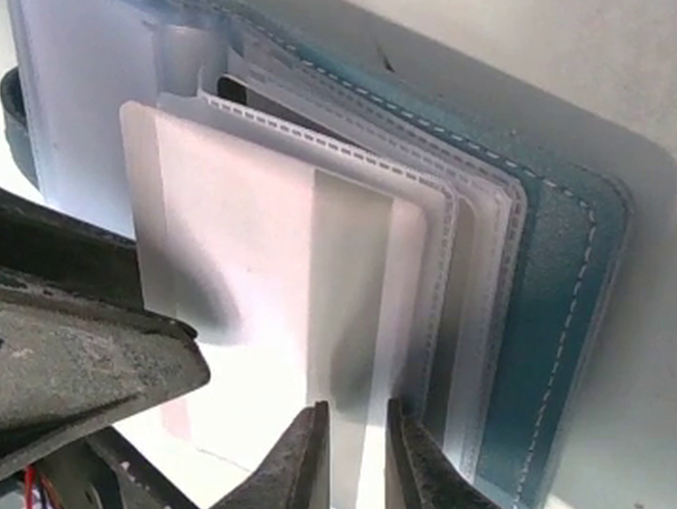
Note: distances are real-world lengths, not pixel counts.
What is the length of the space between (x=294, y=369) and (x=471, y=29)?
0.216 ft

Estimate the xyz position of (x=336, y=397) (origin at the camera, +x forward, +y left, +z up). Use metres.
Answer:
(0.145, 0.000, -0.026)

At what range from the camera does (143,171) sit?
0.481 feet

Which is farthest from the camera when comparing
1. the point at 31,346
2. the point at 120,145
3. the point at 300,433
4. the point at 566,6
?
the point at 120,145

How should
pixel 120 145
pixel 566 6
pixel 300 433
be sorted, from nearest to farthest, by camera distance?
pixel 566 6 → pixel 300 433 → pixel 120 145

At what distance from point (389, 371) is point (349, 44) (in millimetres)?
53

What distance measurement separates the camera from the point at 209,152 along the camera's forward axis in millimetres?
134

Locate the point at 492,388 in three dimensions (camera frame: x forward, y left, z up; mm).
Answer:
(127, -24, -21)

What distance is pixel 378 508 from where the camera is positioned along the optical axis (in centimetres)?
16.0

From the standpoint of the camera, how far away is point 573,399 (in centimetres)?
12.1

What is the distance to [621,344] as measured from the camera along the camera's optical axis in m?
0.113

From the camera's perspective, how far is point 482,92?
116mm

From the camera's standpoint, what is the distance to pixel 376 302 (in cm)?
13.1

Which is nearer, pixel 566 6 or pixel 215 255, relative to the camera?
pixel 566 6

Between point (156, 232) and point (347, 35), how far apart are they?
5.0cm

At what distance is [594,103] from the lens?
0.340ft

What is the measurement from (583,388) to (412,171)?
0.041 m

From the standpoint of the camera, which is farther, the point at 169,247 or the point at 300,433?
the point at 169,247

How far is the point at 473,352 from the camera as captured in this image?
0.126m

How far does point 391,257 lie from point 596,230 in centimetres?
3.2

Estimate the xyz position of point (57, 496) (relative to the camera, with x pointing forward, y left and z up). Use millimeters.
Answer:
(367, 128, -110)

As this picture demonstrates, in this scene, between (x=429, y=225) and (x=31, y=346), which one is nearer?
(x=429, y=225)
